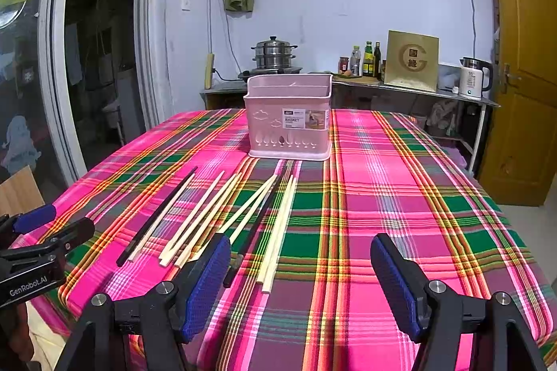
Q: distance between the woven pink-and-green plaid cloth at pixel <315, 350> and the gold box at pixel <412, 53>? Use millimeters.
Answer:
1344 mm
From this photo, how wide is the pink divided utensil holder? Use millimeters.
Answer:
141 mm
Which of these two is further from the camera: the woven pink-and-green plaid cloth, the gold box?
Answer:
The gold box
